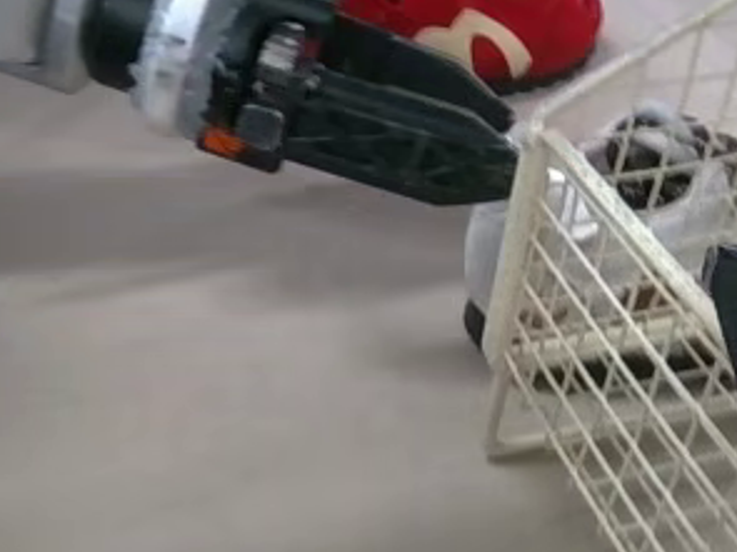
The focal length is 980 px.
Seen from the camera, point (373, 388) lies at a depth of 29.3 cm.
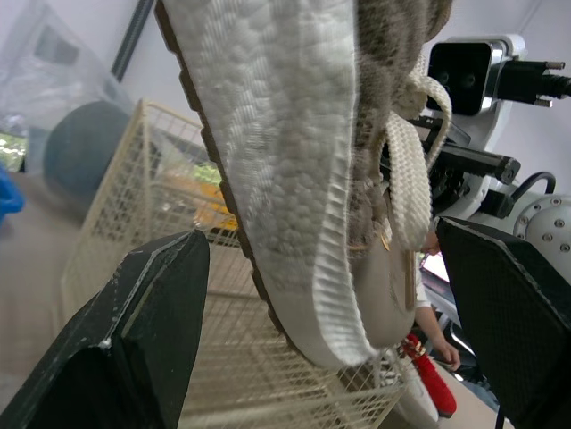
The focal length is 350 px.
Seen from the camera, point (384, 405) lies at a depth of 34.0 cm.
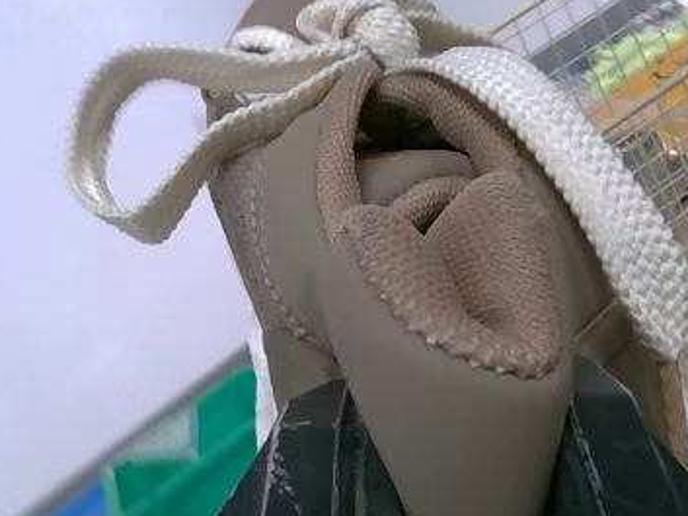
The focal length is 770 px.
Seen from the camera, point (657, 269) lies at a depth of 8.3 cm.
